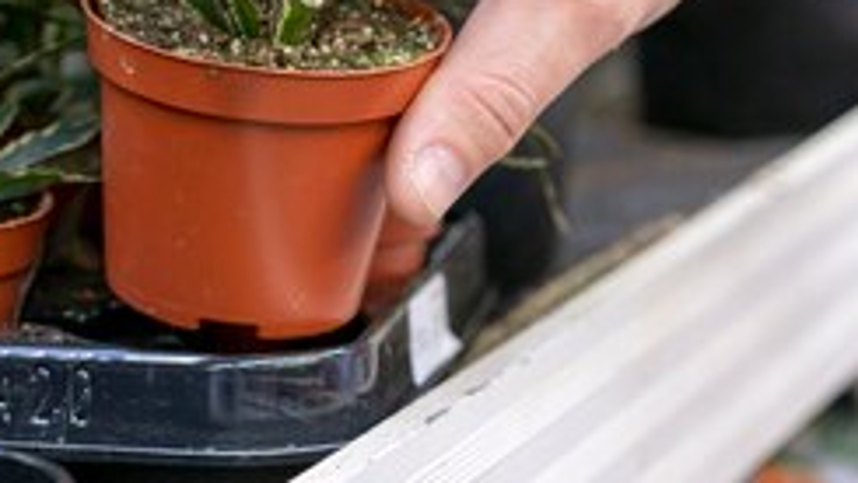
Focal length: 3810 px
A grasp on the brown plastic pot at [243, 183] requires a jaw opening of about 0.06m.
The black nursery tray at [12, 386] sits 0.89m from the camera.
